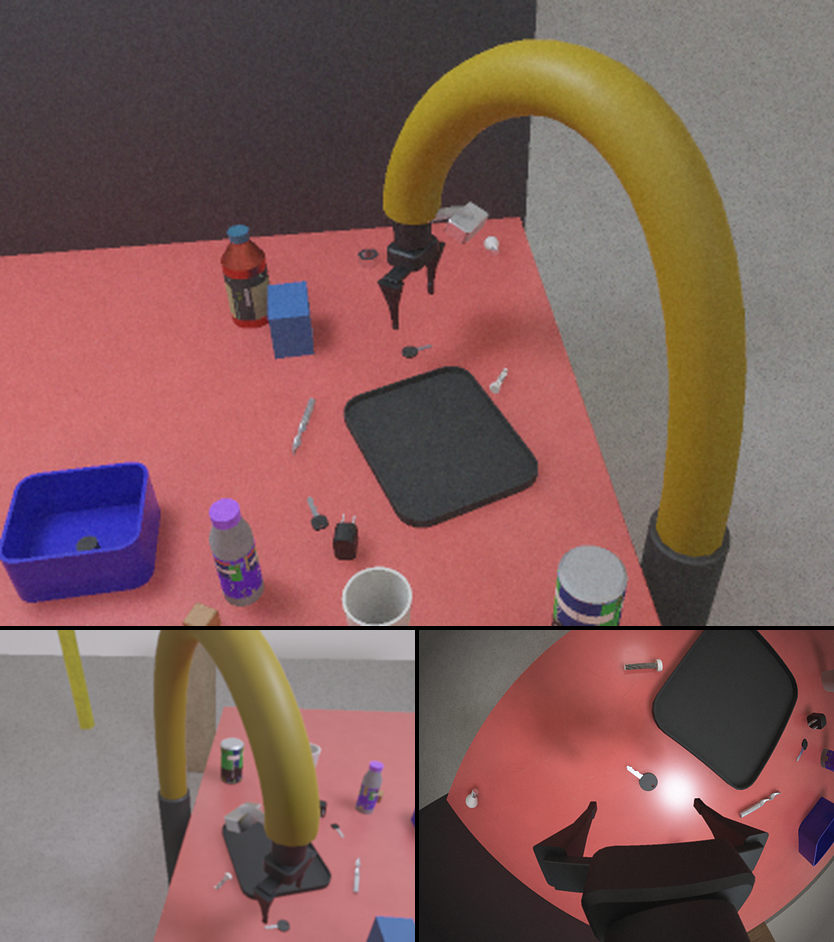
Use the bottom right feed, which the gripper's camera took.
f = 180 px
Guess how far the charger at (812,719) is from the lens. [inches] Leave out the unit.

6.9

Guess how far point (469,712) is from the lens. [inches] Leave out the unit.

28.8

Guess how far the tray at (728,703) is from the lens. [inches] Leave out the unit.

7.4

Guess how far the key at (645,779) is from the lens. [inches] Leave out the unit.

8.7

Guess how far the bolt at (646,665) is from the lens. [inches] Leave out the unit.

6.6

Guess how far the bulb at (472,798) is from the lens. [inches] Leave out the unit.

8.2

